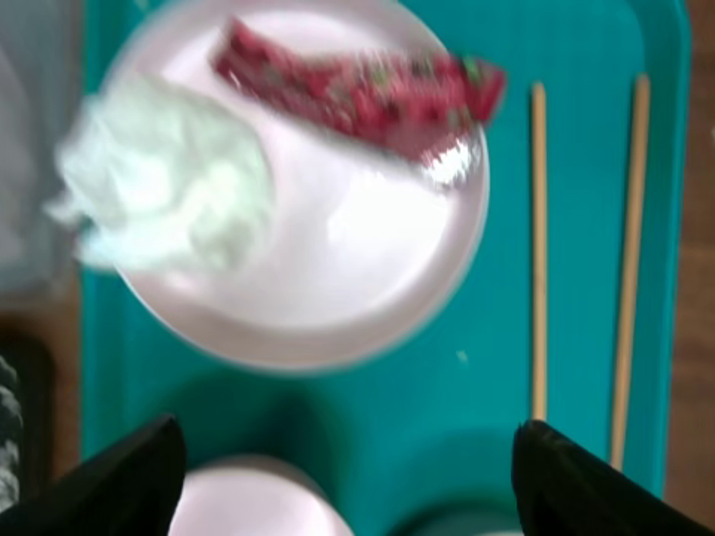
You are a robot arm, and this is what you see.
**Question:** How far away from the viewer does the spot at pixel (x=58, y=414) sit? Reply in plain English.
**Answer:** The spot at pixel (x=58, y=414) sits about 0.240 m away.

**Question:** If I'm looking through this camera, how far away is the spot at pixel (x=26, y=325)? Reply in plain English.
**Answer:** Its depth is about 0.237 m.

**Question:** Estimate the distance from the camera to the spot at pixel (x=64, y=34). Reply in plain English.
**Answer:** Its depth is about 0.221 m.

